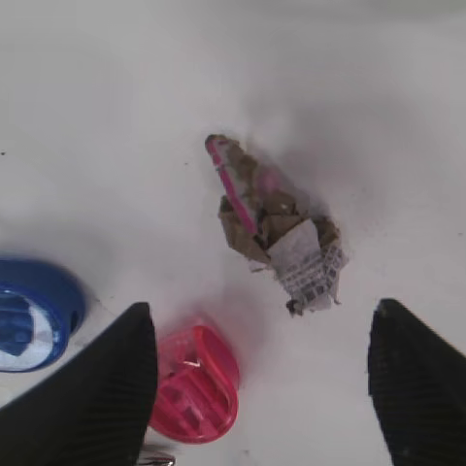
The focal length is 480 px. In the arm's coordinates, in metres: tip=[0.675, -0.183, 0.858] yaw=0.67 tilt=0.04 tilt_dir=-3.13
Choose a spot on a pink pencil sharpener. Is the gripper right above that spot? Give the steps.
Pink pencil sharpener: pixel (195, 383)
Where the gripper would land: (261, 268)
Error right in the image: about -0.024 m
Error up in the image: about -0.054 m
Image right, in the arm's axes = (cos(yaw), sin(yaw)) = (cos(0.67), sin(0.67)) = (0.784, 0.621)
Image up, in the arm's axes = (-sin(yaw), cos(yaw)) = (-0.621, 0.784)
Move = error right * image right + error up * image up = -0.024 * (0.784, 0.621) + (-0.054) * (-0.621, 0.784) = (0.015, -0.057) m
Target = tip + move = (0.675, -0.183) + (0.015, -0.057) = (0.690, -0.240) m
Length of the move = sqrt(0.015^2 + (-0.057)^2) = 0.059 m
Lined up (within 0.02 m)? 0.059 >= 0.02, so no
